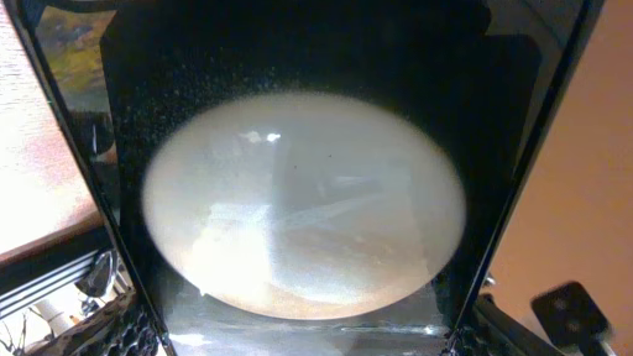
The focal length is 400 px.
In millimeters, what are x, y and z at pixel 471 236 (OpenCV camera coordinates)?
(28, 11, 74)

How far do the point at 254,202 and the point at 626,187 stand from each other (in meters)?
0.873

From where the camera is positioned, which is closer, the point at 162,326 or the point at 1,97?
the point at 162,326

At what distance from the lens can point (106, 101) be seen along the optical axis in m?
0.061

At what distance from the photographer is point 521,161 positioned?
0.064 meters

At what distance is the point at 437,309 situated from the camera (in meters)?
0.086

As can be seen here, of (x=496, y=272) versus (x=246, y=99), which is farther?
(x=496, y=272)

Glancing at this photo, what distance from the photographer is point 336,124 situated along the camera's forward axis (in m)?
0.063

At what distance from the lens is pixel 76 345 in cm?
6.6

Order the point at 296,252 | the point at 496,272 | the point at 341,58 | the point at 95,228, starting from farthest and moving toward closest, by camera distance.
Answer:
the point at 496,272, the point at 95,228, the point at 296,252, the point at 341,58

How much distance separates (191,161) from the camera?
68mm

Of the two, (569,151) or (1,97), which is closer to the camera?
(1,97)

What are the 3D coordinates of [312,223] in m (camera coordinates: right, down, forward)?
(-0.001, 0.008, 0.074)

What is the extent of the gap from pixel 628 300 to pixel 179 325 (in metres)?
0.952

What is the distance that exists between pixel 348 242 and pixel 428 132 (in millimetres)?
26

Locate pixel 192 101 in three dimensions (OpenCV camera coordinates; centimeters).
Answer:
(-1.9, -1.2, 6.1)

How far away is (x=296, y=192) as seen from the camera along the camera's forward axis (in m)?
0.071

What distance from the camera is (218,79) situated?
0.195 feet

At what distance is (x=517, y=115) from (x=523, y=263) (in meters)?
0.893

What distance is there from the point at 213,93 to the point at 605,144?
85.5 centimetres

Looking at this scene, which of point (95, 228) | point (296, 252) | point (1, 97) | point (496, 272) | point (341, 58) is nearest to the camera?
point (341, 58)

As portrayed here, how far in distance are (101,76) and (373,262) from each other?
0.188ft

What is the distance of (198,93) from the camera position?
61 millimetres
